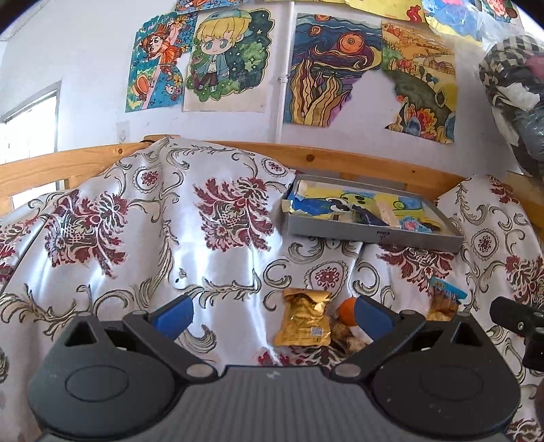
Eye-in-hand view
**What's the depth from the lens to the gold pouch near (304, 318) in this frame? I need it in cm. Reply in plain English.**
About 29.1 cm from the camera.

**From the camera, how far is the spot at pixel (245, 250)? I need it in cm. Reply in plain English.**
Roughly 37.2 cm from the viewpoint.

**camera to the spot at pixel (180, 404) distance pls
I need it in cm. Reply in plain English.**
The camera is 4.5 cm from the spot at pixel (180, 404).

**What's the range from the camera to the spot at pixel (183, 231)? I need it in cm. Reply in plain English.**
Estimated at 32.6 cm.

